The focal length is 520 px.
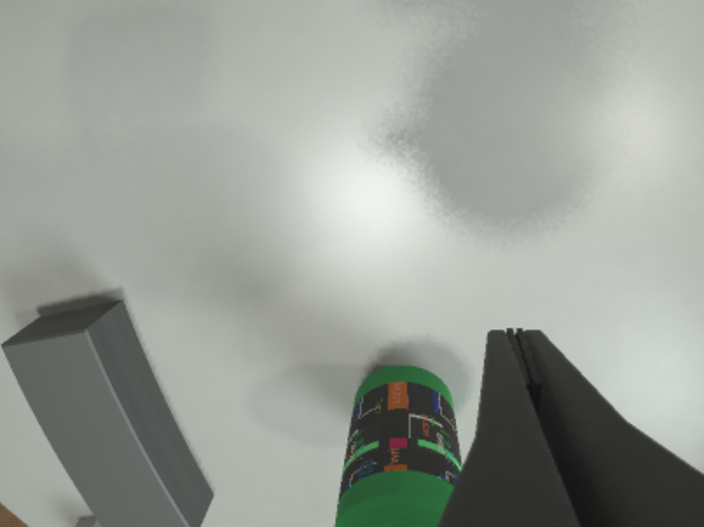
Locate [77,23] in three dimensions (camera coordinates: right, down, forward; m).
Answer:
(-0.132, -0.107, 0.205)

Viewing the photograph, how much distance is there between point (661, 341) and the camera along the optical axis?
0.224m

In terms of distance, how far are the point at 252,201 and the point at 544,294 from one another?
134 millimetres

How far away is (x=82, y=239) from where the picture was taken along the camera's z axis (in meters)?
0.238

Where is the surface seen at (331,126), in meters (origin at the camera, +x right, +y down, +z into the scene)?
(-0.009, -0.056, 0.209)

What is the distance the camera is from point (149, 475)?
0.234m

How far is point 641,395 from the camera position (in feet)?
0.768

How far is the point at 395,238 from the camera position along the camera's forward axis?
22.1 cm

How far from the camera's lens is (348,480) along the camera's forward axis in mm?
179

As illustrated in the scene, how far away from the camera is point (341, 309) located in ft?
0.768

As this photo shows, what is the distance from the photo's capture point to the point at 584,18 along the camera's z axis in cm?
18.2
